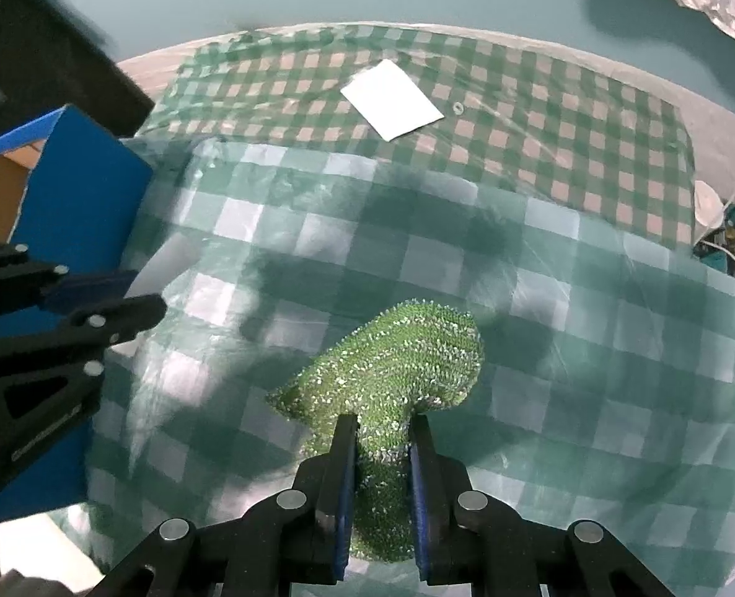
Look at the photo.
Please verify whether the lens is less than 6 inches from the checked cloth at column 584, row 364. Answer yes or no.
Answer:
no
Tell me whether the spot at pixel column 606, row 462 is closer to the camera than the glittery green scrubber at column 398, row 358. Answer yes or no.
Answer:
no
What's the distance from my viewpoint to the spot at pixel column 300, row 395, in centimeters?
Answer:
12.7 centimeters
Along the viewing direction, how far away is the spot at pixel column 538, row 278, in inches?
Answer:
8.2 inches
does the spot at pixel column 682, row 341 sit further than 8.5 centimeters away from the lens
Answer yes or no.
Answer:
yes
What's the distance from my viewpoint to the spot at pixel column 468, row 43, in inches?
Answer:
23.5 inches
